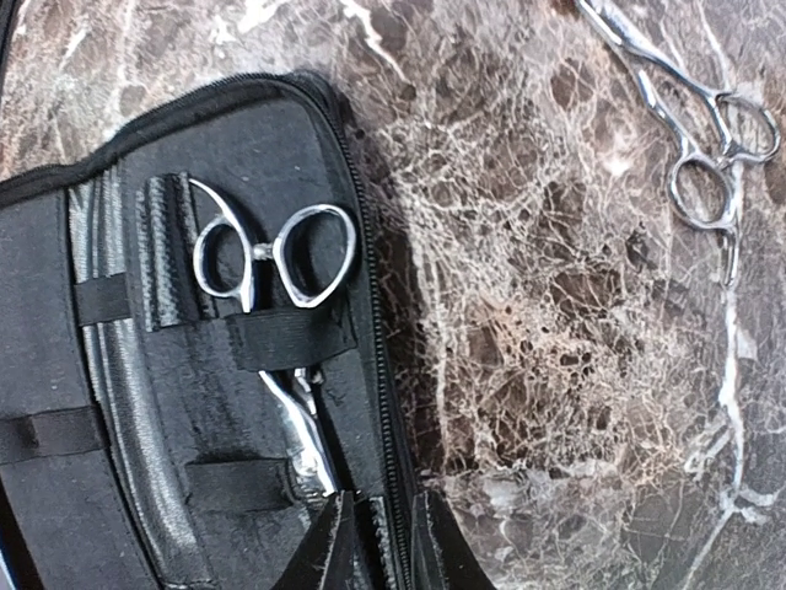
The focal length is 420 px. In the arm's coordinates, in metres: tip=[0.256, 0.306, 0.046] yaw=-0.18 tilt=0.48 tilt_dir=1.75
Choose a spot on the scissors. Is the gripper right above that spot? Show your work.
Scissors: at (636, 52)
Spot straight below the gripper: (397, 473)
Error right in the picture ≈ 0.083 m
Error up in the picture ≈ 0.134 m
Picture right, in the arm's axes = (cos(yaw), sin(yaw)) = (cos(-0.18), sin(-0.18)) = (0.984, -0.179)
Picture up, in the arm's axes = (-sin(yaw), cos(yaw)) = (0.179, 0.984)
Move = error right × picture right + error up × picture up = 0.083 × (0.984, -0.179) + 0.134 × (0.179, 0.984) = (0.106, 0.117) m
Goal = tip + move = (0.256, 0.306) + (0.106, 0.117) = (0.362, 0.423) m
Distance to move = √(0.106² + 0.117²) = 0.158 m
Lined up (within 0.02 m)? 0.158 ≥ 0.02, so no
